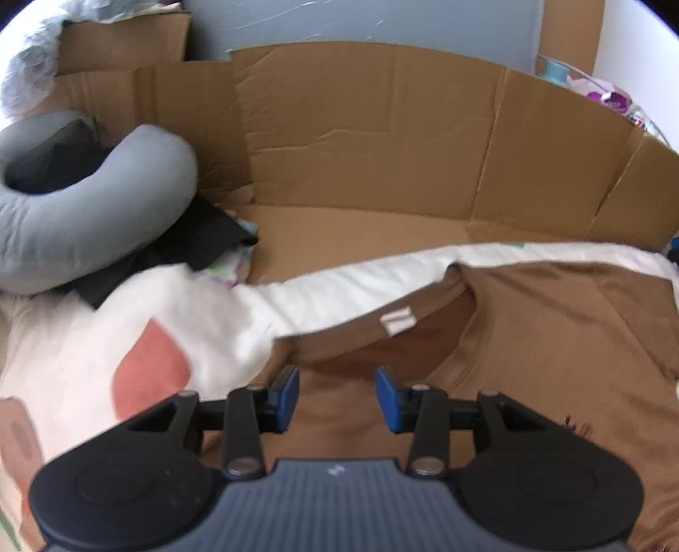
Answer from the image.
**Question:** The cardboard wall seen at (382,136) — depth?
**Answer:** The depth is 31.9 centimeters.

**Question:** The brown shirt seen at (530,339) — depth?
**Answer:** The depth is 23.3 centimeters.

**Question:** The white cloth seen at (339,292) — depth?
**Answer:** The depth is 27.7 centimeters.

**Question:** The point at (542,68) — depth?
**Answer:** The depth is 28.8 centimeters.

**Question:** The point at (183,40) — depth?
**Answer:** The depth is 22.8 centimeters.

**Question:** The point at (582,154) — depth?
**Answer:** The depth is 27.6 centimeters.

